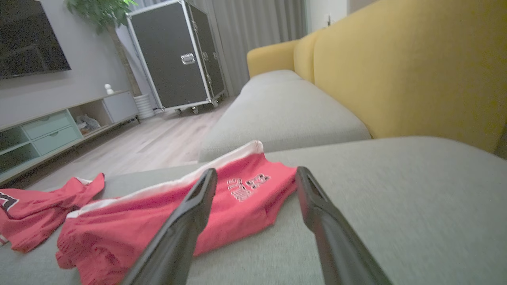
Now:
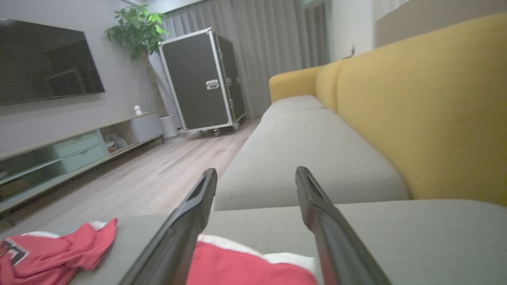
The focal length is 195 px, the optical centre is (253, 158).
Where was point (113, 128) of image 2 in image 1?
[83, 109]
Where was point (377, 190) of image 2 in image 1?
[346, 139]
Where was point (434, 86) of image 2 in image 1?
[393, 39]
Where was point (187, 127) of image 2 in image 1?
[164, 106]
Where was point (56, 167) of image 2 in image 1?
[26, 150]
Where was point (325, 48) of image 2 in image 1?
[302, 21]
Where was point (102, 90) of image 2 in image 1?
[67, 67]
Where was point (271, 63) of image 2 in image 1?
[249, 38]
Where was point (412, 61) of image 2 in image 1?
[377, 19]
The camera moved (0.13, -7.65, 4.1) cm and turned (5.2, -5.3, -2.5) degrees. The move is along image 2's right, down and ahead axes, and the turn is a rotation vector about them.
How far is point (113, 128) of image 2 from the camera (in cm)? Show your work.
Same point in image 1: (83, 109)
Lens distortion: too large to triangulate
Depth ~ 252.5 cm
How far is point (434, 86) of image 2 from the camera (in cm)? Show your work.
Same point in image 1: (393, 39)
Lens distortion: too large to triangulate
Depth ~ 41.5 cm
